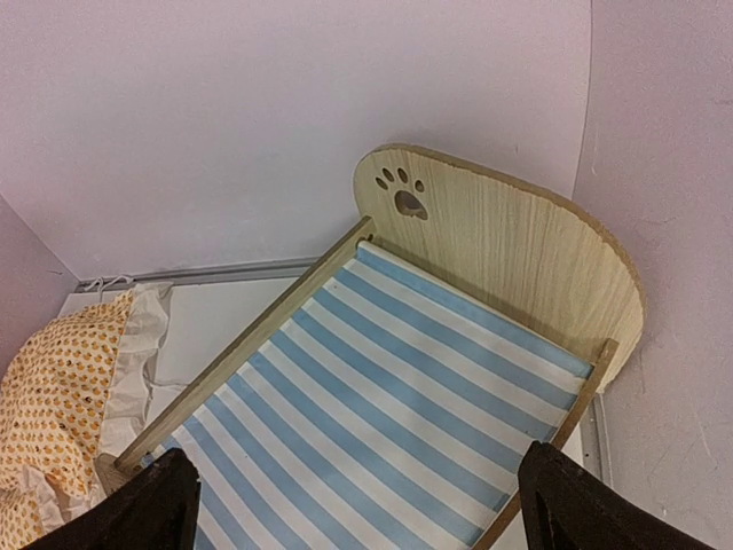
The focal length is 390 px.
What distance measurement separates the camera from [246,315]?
636 mm

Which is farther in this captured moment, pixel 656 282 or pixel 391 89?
pixel 391 89

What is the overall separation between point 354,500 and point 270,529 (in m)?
0.09

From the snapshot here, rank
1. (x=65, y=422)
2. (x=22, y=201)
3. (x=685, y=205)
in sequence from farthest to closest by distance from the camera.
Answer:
(x=22, y=201)
(x=65, y=422)
(x=685, y=205)

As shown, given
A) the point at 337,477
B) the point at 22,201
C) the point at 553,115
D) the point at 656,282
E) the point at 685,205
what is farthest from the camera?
the point at 22,201

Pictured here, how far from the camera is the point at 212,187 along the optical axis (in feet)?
1.97

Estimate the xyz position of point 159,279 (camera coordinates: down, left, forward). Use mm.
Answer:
(7, 436, 788)

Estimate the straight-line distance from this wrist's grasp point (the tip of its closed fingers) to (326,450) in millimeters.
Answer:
318

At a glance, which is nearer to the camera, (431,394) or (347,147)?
(431,394)

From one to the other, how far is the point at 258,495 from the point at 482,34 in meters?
0.56

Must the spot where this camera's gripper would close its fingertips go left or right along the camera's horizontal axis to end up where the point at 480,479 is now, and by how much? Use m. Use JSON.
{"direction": "right", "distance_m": 0.112}

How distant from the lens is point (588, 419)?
0.40 m

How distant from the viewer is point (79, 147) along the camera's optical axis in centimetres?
54.3

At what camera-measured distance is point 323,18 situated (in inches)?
15.00

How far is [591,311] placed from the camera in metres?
0.33

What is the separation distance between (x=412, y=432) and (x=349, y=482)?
8.1 centimetres

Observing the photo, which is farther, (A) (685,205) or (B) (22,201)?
(B) (22,201)

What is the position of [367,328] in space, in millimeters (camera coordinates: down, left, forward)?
(61, -9, 460)

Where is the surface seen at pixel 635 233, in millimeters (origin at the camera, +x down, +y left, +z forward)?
(-45, -290, 343)

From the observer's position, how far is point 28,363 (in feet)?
1.93

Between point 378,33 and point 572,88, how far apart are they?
247mm

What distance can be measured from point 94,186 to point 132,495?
746 mm

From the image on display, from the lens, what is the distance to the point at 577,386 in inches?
13.31

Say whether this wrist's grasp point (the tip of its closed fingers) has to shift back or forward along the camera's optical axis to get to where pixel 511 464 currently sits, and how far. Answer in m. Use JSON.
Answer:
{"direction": "forward", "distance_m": 0.225}

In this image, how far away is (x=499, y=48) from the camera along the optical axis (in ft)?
1.26

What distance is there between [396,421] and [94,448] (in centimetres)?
50.6

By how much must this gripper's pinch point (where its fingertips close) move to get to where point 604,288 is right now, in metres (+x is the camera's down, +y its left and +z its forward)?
(-0.040, -0.214, 0.206)
